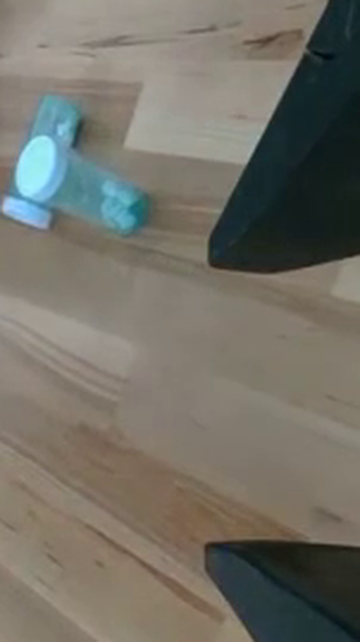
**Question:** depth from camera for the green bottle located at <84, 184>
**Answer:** Approximately 35.8 cm

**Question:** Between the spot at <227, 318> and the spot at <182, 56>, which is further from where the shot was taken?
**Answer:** The spot at <182, 56>

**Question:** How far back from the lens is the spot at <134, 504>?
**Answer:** Approximately 34.6 cm

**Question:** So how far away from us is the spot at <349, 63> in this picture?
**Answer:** Approximately 7.2 cm

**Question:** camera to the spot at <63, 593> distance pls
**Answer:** Approximately 36.1 cm

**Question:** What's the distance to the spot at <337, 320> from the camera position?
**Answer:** Approximately 30.5 cm

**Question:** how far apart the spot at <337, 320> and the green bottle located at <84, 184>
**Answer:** Approximately 13.0 cm

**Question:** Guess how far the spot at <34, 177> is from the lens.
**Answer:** Approximately 34.7 cm

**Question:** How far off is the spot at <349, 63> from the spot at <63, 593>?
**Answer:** Approximately 33.5 cm

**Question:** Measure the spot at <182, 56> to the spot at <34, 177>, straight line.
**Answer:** Approximately 10.0 cm

